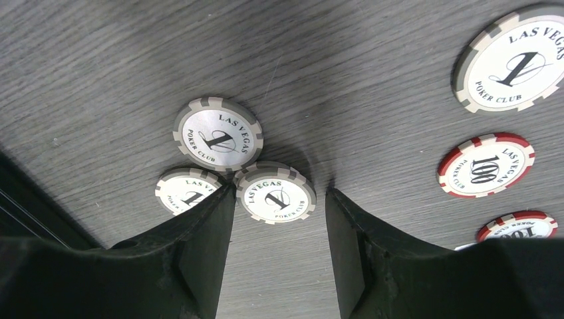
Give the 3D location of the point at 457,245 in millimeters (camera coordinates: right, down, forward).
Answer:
(112, 55, 184)

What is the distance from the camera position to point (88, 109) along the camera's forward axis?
12.3cm

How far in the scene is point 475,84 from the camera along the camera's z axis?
0.344ft

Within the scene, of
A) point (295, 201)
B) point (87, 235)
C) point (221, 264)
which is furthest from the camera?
point (87, 235)

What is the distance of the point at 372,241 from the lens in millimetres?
77

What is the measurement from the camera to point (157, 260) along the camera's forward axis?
61 millimetres

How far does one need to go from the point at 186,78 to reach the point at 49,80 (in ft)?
0.185

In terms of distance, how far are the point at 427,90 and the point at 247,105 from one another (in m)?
0.071

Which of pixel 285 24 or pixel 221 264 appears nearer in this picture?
pixel 285 24

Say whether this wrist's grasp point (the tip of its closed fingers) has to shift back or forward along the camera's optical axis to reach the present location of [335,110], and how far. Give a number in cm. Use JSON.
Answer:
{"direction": "back", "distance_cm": 3.1}

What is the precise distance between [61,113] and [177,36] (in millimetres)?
69

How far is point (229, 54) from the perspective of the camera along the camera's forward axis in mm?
104

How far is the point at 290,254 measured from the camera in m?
0.198

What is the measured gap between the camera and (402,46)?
0.328 feet

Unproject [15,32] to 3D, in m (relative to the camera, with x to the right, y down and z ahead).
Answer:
(-0.096, -0.046, 0.103)

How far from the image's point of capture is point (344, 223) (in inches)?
3.87

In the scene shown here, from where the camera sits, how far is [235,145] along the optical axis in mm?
130

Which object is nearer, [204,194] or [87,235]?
[204,194]

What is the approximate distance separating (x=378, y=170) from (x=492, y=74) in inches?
2.36

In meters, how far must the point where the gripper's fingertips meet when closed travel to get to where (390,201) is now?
0.062

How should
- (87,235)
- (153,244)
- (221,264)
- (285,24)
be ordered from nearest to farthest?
(153,244)
(285,24)
(221,264)
(87,235)

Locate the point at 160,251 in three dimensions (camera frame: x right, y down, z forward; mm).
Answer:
(-28, 21, 65)

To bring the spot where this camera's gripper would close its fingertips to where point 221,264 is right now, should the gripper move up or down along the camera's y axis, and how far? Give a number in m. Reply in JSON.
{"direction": "down", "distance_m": 0.028}

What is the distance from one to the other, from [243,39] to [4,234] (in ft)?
0.501

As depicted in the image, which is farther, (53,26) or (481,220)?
(481,220)

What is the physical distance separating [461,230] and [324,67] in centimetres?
13.7

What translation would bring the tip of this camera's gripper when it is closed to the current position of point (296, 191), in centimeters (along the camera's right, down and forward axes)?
(1.0, -0.1, -0.7)
